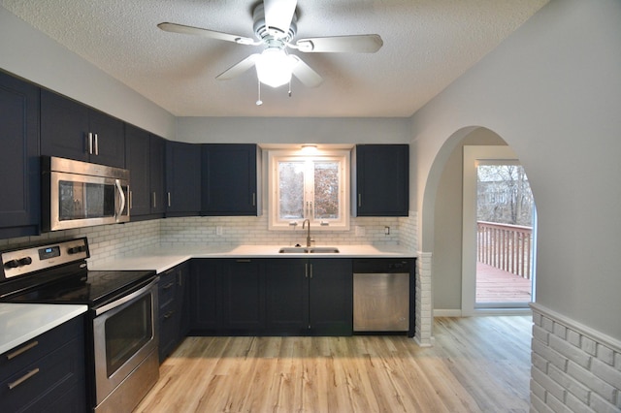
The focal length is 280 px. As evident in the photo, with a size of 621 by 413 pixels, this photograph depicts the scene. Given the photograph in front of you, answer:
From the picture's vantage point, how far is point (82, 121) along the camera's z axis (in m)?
1.91

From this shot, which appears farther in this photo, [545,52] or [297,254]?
[297,254]

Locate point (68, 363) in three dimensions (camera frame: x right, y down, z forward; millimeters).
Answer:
(-1297, 839, 1487)

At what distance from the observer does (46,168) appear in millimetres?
1598

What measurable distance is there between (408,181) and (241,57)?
7.26 feet

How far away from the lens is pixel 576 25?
1230 mm

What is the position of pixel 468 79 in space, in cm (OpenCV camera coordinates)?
(119, -96, 209)

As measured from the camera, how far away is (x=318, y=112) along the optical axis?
124 inches

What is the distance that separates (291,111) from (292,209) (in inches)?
48.5

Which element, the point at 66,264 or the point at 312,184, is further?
the point at 312,184

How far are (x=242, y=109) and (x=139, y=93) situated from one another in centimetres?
96

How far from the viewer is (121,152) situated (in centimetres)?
231

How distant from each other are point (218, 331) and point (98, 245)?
1.45m

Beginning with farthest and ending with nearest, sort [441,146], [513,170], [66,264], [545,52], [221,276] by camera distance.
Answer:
1. [513,170]
2. [221,276]
3. [441,146]
4. [66,264]
5. [545,52]

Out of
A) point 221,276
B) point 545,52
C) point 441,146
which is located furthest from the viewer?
point 221,276

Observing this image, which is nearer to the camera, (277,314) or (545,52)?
(545,52)

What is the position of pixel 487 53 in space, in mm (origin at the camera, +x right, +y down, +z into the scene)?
(1181, -1019, 1852)

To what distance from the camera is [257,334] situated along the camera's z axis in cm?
302

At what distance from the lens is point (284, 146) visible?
3.47m

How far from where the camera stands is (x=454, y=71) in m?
2.12

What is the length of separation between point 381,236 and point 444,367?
5.09 feet

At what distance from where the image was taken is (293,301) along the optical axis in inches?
117

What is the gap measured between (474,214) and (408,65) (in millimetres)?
2228
